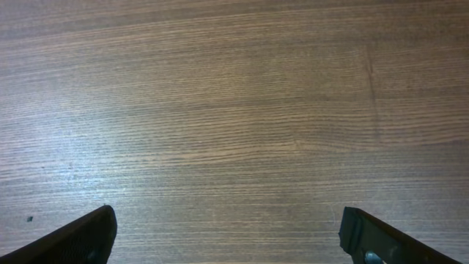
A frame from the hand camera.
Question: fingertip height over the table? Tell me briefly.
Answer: The drop is 0.117 m.

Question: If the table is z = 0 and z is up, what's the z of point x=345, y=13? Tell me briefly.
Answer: It's 0.000 m up.

